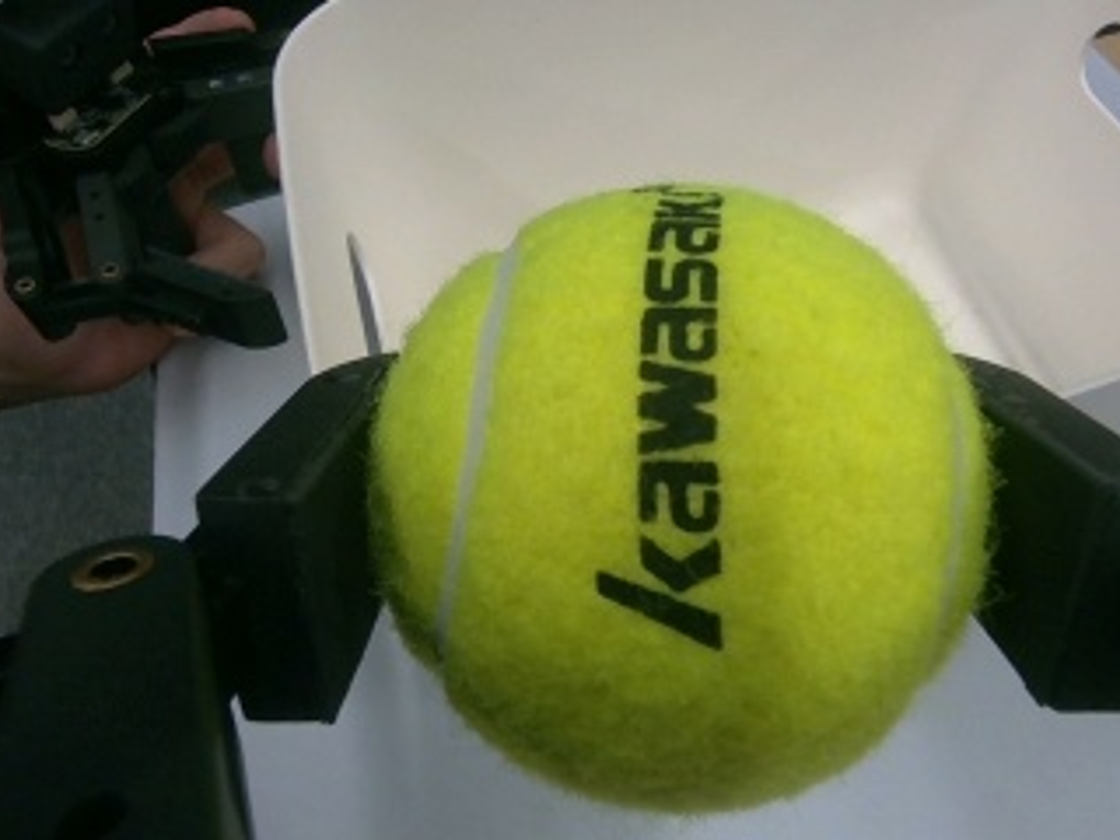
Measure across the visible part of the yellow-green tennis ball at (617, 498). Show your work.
Real size ≈ 6.3 cm
Opposite edges: (376, 498), (988, 498)
Size in the image = 988 − 376 = 612 px
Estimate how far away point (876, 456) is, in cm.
6.8
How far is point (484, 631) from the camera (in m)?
0.069
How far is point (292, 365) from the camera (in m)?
0.338
